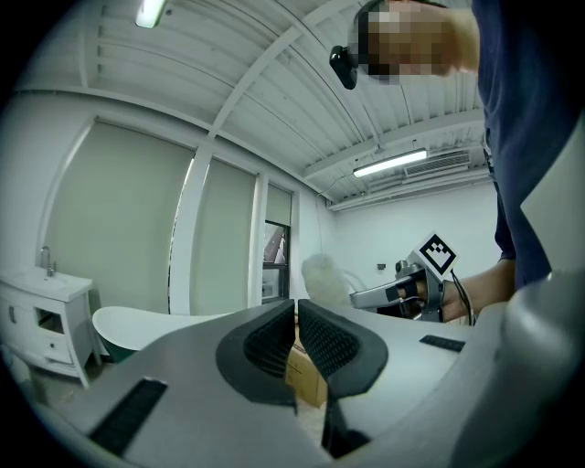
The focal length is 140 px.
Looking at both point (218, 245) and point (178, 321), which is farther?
point (218, 245)

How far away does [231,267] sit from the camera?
1650 millimetres

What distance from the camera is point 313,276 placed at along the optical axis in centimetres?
18.3

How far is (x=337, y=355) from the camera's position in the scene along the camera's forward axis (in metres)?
0.06

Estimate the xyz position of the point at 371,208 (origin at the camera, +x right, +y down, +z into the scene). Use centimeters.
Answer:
(179.2, -59.1, 297.9)

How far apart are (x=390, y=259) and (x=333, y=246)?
4.361 feet

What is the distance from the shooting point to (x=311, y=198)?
9.285 feet

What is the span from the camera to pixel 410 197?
242.7 cm

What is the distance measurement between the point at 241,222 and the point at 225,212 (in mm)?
264

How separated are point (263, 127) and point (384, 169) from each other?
227.2cm

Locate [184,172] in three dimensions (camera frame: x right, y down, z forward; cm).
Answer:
(-129.8, -72.2, 127.7)

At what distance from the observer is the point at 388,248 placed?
2.62 metres

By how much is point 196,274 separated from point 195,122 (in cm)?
174.3

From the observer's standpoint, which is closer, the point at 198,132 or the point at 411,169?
the point at 198,132

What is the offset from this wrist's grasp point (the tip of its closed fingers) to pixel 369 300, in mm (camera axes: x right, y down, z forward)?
(95, 39, 57)

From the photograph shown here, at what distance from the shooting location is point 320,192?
2.90 meters

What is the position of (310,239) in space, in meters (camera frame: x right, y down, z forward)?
(0.289, 0.098, 2.632)

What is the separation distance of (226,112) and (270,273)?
2349 millimetres

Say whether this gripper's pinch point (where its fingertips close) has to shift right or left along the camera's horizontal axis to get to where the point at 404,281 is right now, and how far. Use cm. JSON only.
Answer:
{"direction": "right", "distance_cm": 14.8}

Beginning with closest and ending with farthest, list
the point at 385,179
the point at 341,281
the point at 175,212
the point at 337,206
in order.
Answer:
the point at 341,281 → the point at 175,212 → the point at 385,179 → the point at 337,206

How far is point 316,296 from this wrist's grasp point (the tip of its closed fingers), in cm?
7.2

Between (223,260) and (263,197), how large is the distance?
3.367 ft

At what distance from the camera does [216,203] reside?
157.6cm

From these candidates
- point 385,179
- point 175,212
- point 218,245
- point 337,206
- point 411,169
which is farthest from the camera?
point 337,206

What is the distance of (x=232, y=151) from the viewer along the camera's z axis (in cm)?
158.9

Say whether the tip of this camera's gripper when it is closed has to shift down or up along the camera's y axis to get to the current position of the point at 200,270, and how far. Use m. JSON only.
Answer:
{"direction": "down", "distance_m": 0.359}

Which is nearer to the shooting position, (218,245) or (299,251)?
(218,245)
